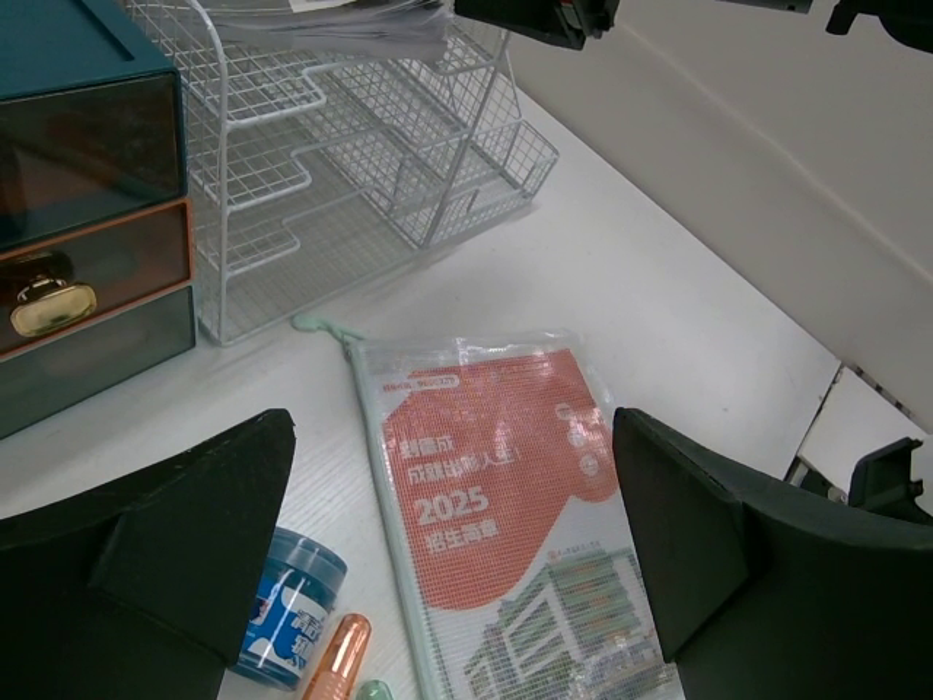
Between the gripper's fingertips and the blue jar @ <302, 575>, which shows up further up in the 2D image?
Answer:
The gripper's fingertips
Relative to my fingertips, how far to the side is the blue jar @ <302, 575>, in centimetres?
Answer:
8.9 left
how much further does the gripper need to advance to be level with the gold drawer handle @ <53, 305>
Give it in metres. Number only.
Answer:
0.122
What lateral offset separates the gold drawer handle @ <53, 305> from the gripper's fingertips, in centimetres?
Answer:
20.8 left
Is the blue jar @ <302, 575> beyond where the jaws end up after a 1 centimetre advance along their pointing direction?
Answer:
Yep
